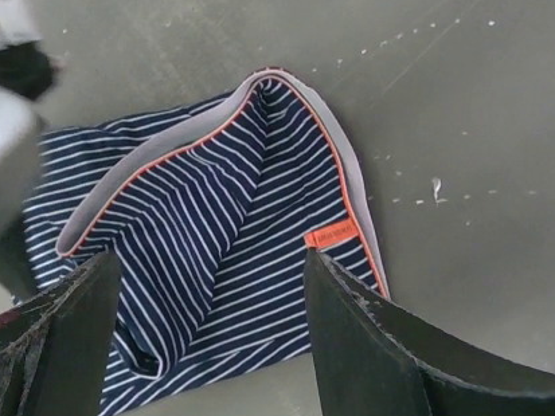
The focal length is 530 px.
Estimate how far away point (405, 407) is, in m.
0.071
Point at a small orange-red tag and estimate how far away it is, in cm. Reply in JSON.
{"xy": [329, 235], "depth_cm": 27.5}
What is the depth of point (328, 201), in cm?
27.6
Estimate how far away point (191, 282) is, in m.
0.303
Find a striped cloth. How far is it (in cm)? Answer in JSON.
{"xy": [207, 223], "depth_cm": 29.6}
